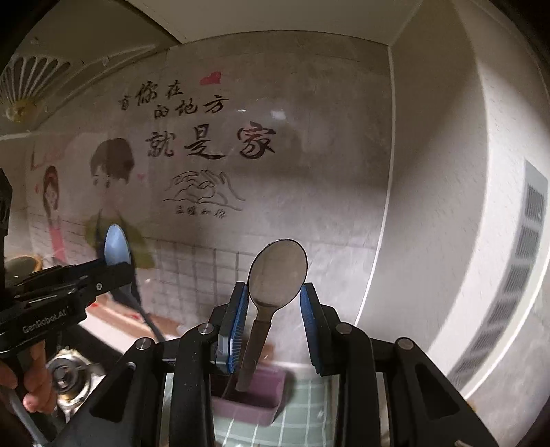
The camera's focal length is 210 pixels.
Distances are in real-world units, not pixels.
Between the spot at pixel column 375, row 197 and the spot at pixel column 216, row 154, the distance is 24.9 centimeters.
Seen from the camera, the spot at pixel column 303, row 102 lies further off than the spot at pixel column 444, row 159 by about 12.1 centimeters.
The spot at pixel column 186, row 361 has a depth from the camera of 5.8 centimeters.
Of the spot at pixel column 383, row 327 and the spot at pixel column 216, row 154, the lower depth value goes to the spot at pixel column 383, row 327.
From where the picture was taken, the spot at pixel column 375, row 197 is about 28.7 centimeters away.
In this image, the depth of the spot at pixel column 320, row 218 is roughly 30.8 centimeters.
